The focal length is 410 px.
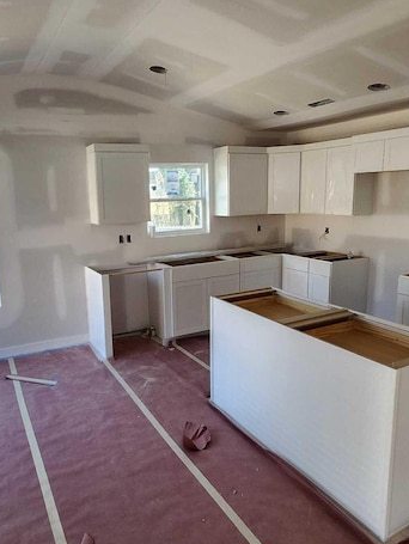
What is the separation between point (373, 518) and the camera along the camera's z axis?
2265mm

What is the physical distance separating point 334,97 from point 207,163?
186cm

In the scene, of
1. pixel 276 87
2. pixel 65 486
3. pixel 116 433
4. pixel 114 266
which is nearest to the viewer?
pixel 65 486

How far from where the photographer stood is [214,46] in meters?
3.35

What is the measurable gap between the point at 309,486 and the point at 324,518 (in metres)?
0.22

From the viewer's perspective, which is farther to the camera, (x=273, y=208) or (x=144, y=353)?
(x=273, y=208)

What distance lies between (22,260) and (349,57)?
3.74 metres

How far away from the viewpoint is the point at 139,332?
17.4 feet

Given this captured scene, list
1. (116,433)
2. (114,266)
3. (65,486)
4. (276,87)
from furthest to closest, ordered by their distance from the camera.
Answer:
(114,266)
(276,87)
(116,433)
(65,486)

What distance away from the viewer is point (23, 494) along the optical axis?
8.24ft

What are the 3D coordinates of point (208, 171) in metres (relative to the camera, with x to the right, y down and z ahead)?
(0.02, -1.39, 5.61)

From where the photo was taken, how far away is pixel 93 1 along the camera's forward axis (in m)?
2.60

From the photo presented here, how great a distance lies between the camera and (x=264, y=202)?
5.78 meters

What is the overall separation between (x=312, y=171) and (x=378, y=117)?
3.04 feet

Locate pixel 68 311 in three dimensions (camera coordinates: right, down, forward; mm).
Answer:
(-1672, 467, 4829)

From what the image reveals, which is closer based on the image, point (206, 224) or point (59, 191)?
point (59, 191)

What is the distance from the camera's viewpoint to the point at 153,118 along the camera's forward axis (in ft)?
16.5

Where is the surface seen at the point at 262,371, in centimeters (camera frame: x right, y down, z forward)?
(37, 67, 288)

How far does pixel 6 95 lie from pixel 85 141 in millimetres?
953

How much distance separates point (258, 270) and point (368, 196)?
1573 mm

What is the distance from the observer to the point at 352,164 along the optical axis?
4902mm

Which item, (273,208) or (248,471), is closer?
(248,471)

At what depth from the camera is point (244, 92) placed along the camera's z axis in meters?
4.42
